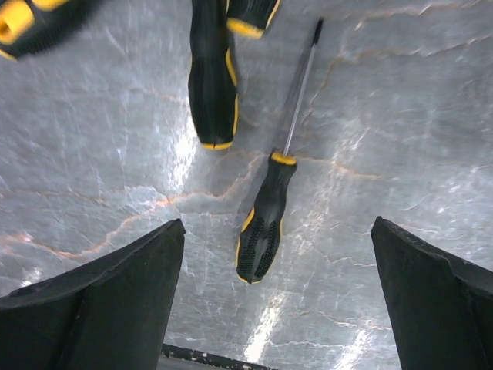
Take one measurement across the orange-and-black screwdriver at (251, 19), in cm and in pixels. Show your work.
True size: about 2.0 cm
Opposite edges: (228, 19), (272, 19)
Size in pixels = 272 - 228 = 44 px
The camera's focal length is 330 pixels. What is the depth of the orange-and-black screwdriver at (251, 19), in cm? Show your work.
Distance = focal length * true size / size in pixels = 330 * 2.0 / 44 = 15.0 cm
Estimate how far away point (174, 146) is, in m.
0.198
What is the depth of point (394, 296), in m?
0.122
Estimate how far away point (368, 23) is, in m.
0.176
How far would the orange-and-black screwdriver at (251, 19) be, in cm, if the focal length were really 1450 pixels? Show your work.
Distance = focal length * true size / size in pixels = 1450 * 2.0 / 44 = 65.9 cm
